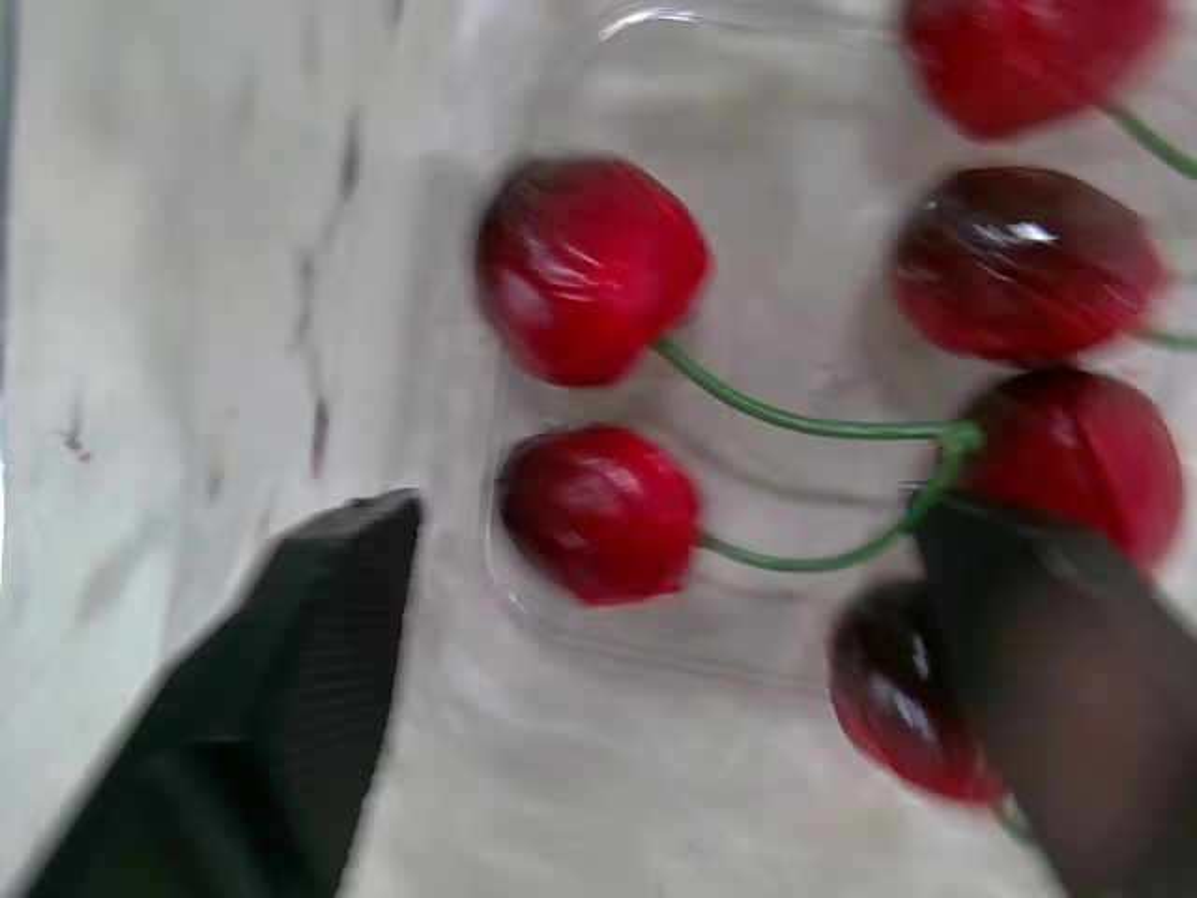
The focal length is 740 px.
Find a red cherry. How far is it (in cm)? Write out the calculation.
Pixel: (591, 253)
Edges: (501, 337), (662, 186)
Size in the image = √((662 - 501)² + (337 - 186)²) = 221 px
Real size ≈ 2.8 cm
Distance from the camera = focal length × real size / size in the image = 740 × 2.8 / 221 = 9.4 cm
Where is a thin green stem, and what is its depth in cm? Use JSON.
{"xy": [962, 434], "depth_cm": 9.4}
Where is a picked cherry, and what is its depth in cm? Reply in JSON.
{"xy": [894, 706], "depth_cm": 9.1}
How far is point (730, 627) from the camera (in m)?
0.119
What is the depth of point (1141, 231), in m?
0.084
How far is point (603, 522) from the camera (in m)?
0.094
